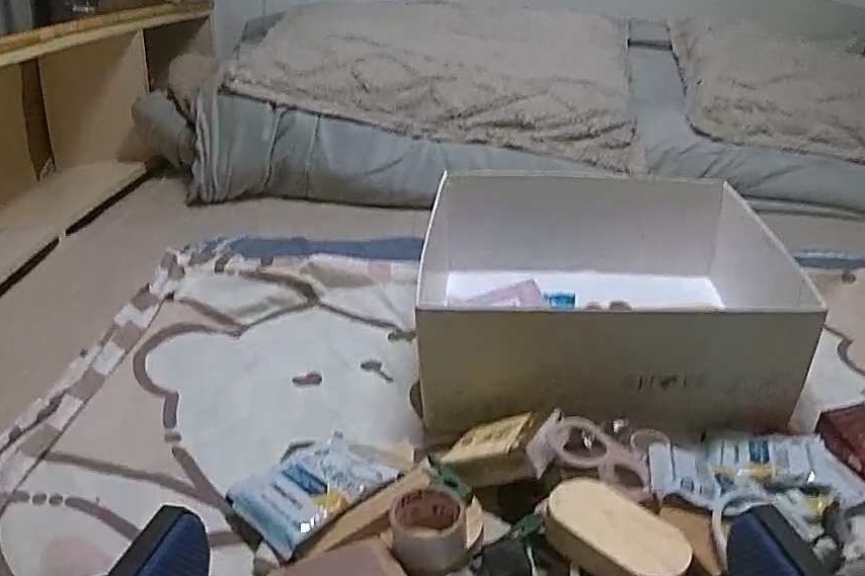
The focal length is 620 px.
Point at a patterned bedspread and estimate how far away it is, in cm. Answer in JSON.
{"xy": [234, 356], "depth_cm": 53.8}
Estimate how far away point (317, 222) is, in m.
0.86
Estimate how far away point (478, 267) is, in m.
0.68
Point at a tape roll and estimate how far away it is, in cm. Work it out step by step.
Position in the image: (430, 544)
Edge pixels: (391, 536), (467, 528)
Apparent size = sqrt((467 - 391)**2 + (536 - 528)**2) = 76 px
Real size ~ 4.3 cm
Distance = focal length * real size / apparent size = 620 * 4.3 / 76 = 35.1 cm
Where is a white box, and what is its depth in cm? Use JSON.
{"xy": [712, 342], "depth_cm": 41.7}
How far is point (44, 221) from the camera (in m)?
0.77
